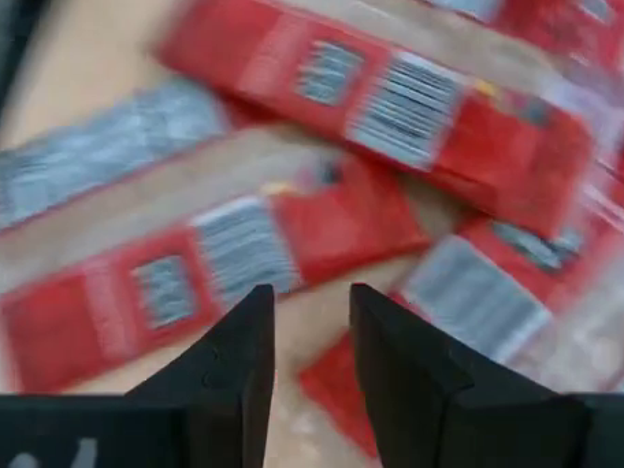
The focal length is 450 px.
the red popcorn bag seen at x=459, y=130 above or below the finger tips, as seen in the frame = above
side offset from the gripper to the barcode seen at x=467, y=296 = 2.1 inches to the right
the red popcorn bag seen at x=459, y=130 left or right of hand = right
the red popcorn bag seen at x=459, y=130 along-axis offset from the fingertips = 2.3 inches
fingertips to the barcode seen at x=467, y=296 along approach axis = 1.2 inches
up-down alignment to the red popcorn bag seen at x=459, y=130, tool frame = 1.3 inches up
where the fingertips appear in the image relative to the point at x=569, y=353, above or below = above
